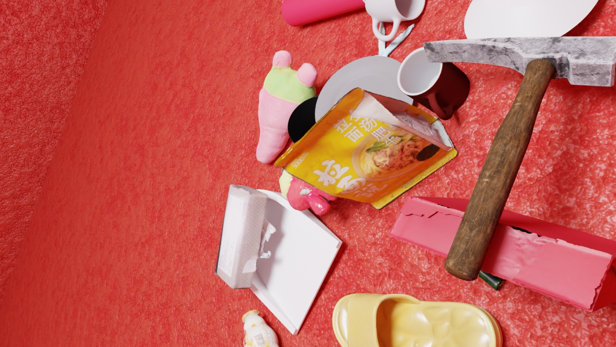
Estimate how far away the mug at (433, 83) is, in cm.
64.4
